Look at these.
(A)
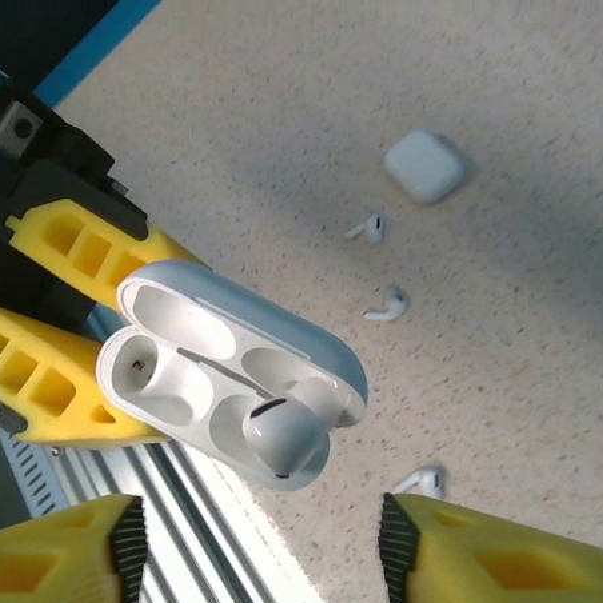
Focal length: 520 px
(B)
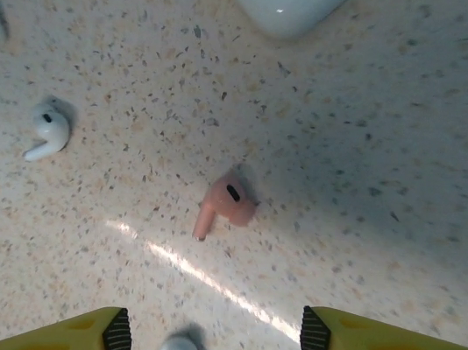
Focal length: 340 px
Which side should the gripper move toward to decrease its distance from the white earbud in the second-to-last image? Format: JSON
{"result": "right"}
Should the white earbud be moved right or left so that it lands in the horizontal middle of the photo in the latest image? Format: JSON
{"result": "right"}
